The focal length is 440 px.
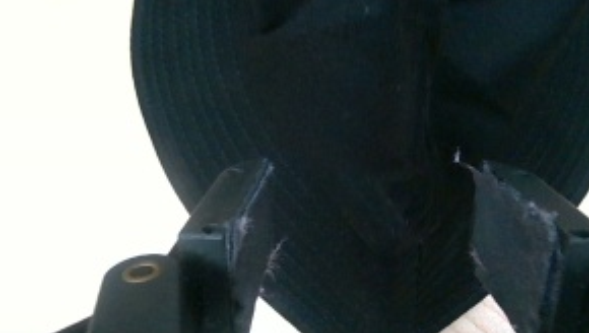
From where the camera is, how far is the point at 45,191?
21.9 cm

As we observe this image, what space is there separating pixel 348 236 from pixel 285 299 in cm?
3.8

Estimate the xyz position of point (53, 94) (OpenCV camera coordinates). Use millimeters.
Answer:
(-120, -36, 231)

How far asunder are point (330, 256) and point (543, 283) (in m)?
0.120

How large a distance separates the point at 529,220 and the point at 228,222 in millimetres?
54

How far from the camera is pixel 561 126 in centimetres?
20.4

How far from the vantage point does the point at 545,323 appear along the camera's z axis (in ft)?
0.237

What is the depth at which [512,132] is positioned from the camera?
19.4cm

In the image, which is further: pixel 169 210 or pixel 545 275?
pixel 169 210

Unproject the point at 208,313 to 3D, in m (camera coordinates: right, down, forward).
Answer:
(-0.015, 0.025, 0.076)

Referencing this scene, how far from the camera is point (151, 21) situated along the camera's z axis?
226 millimetres

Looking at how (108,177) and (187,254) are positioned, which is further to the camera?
(108,177)

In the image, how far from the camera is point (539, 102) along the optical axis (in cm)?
20.5

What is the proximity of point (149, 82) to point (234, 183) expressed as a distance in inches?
5.72

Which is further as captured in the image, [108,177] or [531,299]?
[108,177]

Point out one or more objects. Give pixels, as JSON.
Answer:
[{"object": "hat", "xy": [376, 84]}]

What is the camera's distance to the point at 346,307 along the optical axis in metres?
0.183

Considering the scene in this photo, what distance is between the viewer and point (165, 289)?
6.5cm
